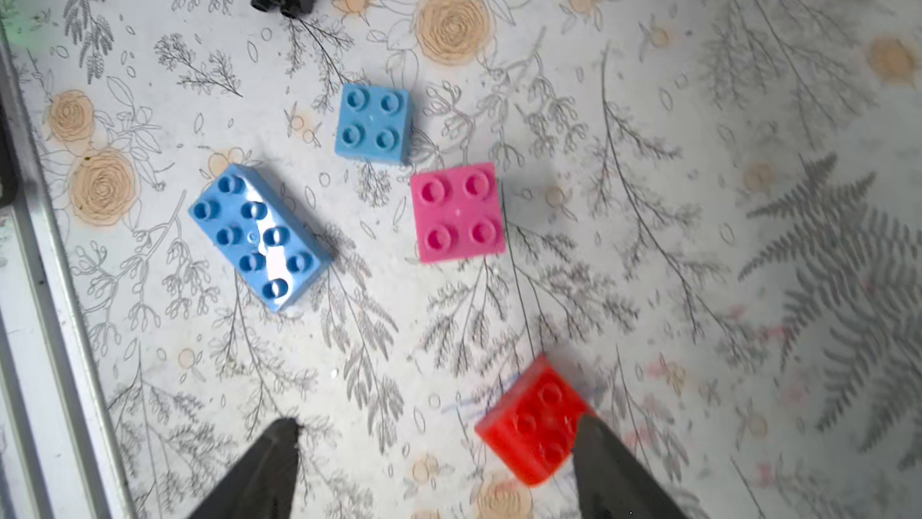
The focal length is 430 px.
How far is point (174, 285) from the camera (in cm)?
22.4
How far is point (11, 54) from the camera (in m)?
0.238
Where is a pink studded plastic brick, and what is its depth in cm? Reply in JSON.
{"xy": [456, 206], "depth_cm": 15.7}
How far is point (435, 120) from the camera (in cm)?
21.9
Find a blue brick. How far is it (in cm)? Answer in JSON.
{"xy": [240, 211], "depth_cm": 19.9}
